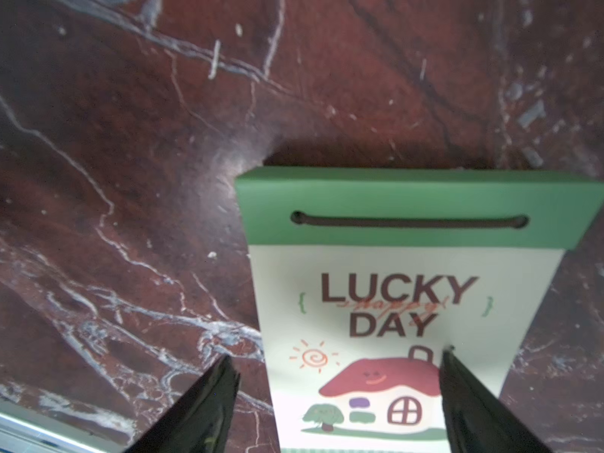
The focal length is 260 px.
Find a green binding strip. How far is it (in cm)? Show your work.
Pixel: (561, 200)
Endpoints: (239, 205), (598, 210)
Size in pixels = sqrt((598 - 239)**2 + (210 - 205)**2) = 359 px
True size ~ 9.3 cm
Depth = focal length * true size / size in pixels = 260 * 9.3 / 359 = 6.7 cm
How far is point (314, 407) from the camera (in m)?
0.108
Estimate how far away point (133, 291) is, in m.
0.107
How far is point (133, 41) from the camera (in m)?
0.070
